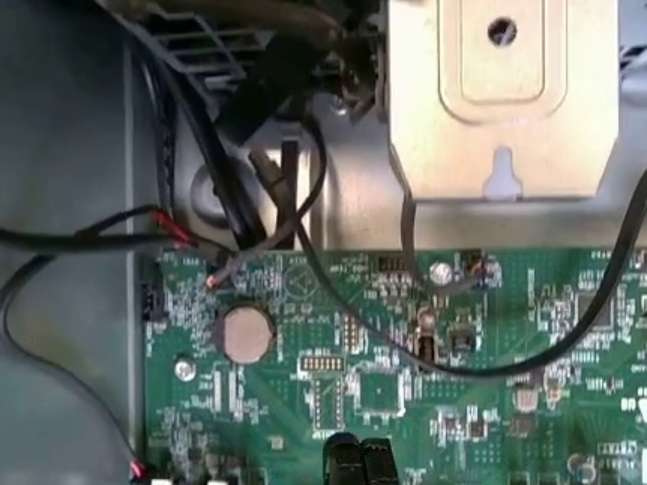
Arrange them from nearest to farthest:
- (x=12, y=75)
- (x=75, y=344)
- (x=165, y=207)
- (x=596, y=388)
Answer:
1. (x=12, y=75)
2. (x=75, y=344)
3. (x=596, y=388)
4. (x=165, y=207)

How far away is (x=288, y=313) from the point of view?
0.708ft

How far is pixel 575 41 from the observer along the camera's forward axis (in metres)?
0.128

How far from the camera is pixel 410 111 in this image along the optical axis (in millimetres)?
131

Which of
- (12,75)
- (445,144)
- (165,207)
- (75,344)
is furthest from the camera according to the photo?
(165,207)

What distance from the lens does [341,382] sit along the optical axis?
0.696ft

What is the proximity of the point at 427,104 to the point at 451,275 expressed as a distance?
9.1cm

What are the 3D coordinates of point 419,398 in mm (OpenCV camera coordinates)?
(34, 56, 208)

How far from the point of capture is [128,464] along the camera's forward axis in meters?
0.210

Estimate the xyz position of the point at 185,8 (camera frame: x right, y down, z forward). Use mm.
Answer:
(-30, -50, 129)

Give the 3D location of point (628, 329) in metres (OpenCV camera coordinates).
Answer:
(0.104, 0.030, 0.201)

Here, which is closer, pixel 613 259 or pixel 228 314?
pixel 613 259

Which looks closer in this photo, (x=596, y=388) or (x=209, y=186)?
(x=596, y=388)

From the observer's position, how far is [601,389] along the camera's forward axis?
0.201 meters

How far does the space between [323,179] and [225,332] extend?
0.066m

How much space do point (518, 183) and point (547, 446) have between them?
0.385 feet

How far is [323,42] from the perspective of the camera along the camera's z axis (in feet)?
0.449

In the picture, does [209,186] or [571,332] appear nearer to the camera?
[571,332]

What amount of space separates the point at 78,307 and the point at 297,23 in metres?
0.109

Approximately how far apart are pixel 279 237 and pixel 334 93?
6.0cm

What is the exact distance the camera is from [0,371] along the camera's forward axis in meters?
0.144

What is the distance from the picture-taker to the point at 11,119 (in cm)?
15.4

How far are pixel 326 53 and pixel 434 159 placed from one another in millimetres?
50
